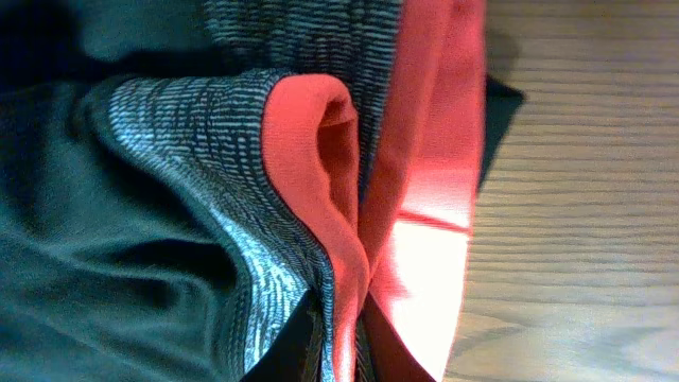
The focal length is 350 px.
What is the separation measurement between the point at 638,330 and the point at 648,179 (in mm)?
100

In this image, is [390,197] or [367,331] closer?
[367,331]

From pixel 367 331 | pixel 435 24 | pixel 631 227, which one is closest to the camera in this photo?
pixel 367 331

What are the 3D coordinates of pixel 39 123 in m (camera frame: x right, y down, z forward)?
(-0.100, -0.022, 0.115)

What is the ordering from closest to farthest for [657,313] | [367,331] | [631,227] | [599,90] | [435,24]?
[367,331] → [435,24] → [599,90] → [631,227] → [657,313]

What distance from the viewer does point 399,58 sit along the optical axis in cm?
10.0

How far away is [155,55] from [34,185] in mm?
65

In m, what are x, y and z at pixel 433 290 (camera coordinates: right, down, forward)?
(0.038, 0.040, 0.135)

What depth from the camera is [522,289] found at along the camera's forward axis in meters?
0.167

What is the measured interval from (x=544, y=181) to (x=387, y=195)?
7.1 cm

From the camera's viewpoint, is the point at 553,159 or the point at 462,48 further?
the point at 553,159

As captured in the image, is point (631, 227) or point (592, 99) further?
point (631, 227)

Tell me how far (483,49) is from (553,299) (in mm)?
132

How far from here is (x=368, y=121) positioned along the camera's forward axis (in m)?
0.106

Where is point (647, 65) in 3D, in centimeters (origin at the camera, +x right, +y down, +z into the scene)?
(10.5, -4.2, 11.5)

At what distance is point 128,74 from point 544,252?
0.593ft

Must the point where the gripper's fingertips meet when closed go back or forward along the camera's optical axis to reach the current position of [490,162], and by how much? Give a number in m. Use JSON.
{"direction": "forward", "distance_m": 0.036}

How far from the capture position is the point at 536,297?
0.170 meters

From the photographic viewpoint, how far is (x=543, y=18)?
0.350ft

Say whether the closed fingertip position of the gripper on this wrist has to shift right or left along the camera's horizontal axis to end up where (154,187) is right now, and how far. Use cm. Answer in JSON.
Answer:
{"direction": "left", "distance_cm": 6.4}

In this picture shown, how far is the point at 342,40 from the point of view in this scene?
0.100 meters

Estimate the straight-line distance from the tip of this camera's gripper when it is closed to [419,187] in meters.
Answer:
0.052

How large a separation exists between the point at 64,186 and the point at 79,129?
2.2cm

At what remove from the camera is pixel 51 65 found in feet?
0.367

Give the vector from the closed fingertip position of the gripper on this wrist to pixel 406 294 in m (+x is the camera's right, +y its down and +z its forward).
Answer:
(0.028, 0.006, 0.039)

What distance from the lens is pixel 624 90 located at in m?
0.119

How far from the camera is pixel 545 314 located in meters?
0.177
